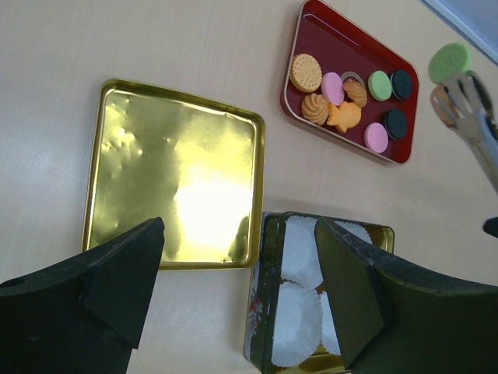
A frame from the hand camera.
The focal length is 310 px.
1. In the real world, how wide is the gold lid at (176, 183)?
17.6 centimetres
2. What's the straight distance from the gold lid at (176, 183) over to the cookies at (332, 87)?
24.0 centimetres
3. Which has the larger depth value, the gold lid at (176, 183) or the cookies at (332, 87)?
The cookies
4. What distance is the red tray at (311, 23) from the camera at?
40.3 centimetres
